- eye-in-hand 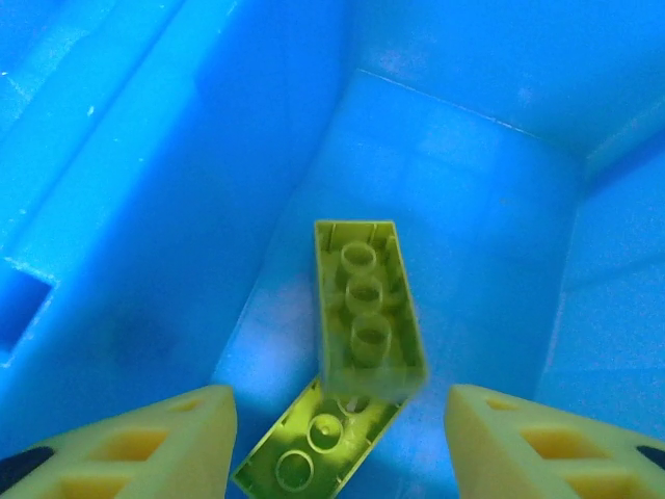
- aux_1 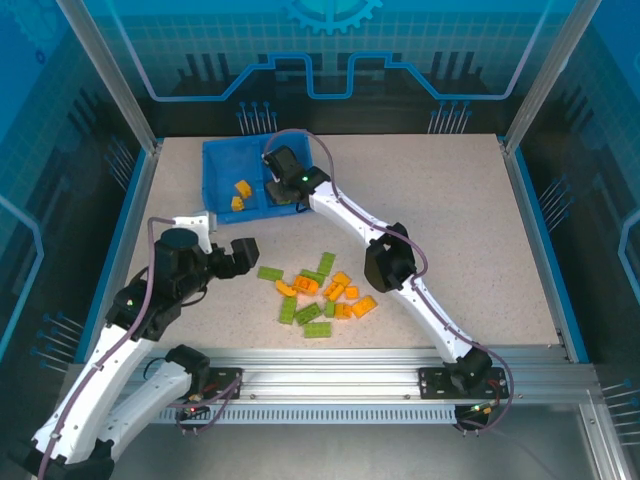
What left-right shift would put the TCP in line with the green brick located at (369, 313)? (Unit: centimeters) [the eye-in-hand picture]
1.0 cm to the right
